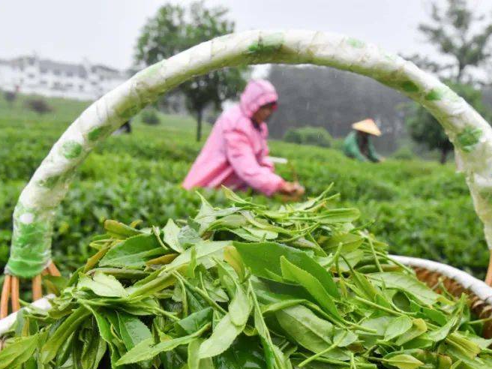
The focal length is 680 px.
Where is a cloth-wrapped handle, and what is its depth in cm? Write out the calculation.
Position in the image: (285, 46)
Edges: (58, 139), (491, 135)
Apparent size = √((491 − 58)² + (139 − 135)²) = 433 px
Actual size ≈ 29.2 cm
Depth = focal length × actual size ÷ apparent size = 680 × 29.2 ÷ 433 = 45.9 cm
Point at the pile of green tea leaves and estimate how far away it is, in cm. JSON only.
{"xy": [238, 367], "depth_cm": 35.9}
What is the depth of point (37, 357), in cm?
38.1
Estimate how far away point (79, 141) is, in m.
0.451
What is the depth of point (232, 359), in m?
0.361
